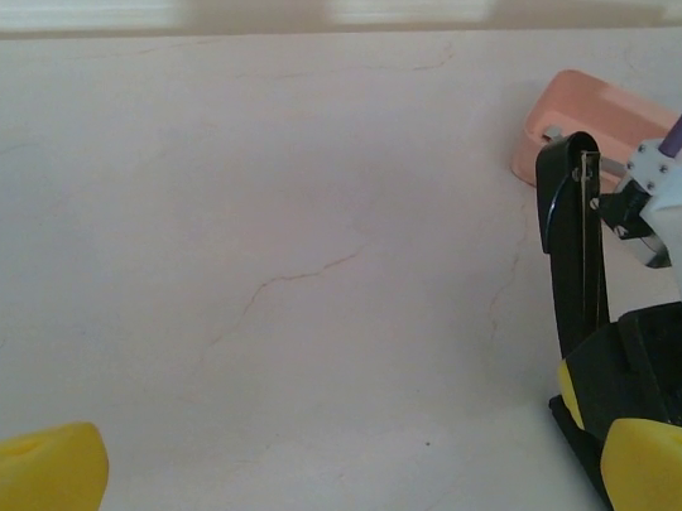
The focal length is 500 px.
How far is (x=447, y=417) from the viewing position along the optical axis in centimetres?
29.4

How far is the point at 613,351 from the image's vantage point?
0.218 metres

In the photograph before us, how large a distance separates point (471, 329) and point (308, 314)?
109mm

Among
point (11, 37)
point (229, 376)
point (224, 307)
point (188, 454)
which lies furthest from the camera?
point (11, 37)

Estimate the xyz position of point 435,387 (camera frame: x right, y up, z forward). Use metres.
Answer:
(0.058, -0.082, 0.304)

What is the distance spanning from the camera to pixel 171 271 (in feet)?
1.074

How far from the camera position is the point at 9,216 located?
33.7 centimetres

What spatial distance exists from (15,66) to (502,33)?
1.603 feet

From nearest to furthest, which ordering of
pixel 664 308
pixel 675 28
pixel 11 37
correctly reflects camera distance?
pixel 664 308, pixel 11 37, pixel 675 28

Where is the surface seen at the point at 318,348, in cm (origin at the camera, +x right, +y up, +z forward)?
(-1.4, -5.8, 30.9)

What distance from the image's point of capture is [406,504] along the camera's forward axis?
0.862 ft

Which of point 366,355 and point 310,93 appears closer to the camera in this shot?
point 366,355

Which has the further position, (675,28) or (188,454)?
(675,28)

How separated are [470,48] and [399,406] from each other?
40.8 centimetres

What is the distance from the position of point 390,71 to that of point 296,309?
0.285 metres

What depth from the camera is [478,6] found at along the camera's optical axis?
21.94 inches

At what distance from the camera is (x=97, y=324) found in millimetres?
300

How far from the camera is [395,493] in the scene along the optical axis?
0.869ft

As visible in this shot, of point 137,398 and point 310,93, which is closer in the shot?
point 137,398

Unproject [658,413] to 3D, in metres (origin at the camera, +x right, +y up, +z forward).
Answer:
(0.124, -0.062, 0.190)

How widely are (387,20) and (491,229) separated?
0.951ft

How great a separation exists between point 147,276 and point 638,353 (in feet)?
0.910

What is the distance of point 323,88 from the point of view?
1.511 ft
